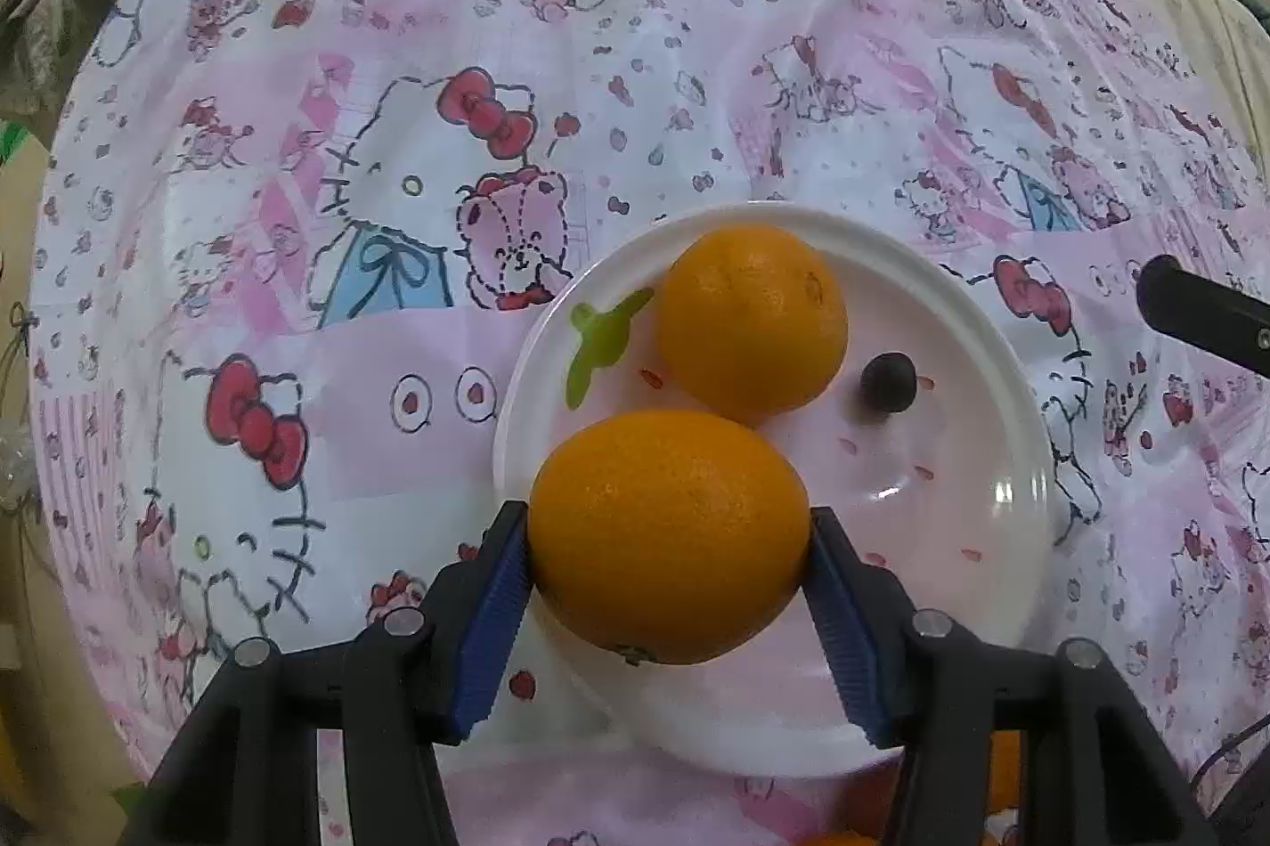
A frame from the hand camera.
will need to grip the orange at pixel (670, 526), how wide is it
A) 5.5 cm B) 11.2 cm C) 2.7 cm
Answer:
A) 5.5 cm
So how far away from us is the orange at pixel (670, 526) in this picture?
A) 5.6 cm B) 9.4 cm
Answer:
B) 9.4 cm
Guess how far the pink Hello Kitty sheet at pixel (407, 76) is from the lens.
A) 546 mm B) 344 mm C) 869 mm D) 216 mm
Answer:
D) 216 mm
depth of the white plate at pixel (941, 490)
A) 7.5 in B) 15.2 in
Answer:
A) 7.5 in
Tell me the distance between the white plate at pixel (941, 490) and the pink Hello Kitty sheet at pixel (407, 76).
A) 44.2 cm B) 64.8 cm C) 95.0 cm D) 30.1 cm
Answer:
D) 30.1 cm
